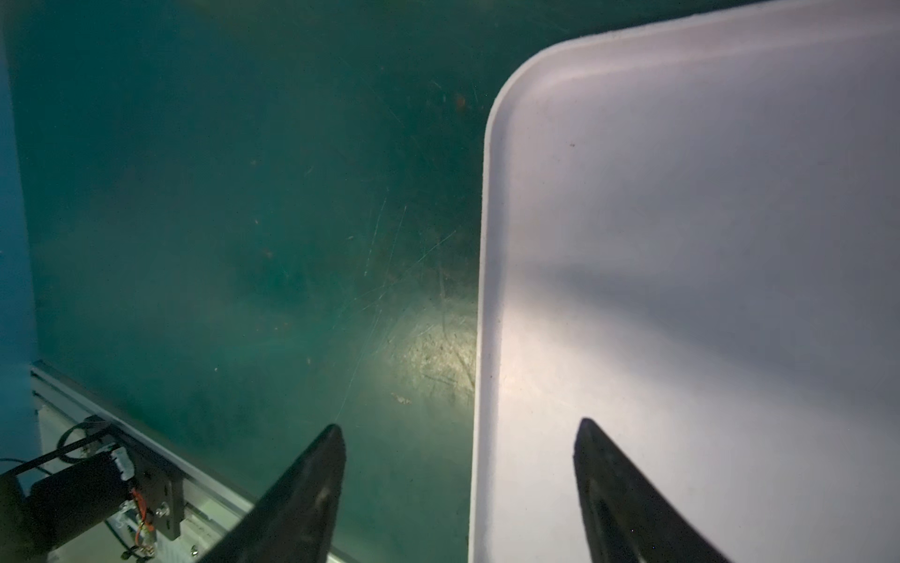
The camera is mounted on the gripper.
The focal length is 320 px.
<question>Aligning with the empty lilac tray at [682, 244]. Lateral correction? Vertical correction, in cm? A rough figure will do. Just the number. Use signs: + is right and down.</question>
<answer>[+9, -4]</answer>
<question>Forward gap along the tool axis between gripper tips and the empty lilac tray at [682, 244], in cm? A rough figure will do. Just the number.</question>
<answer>5</answer>
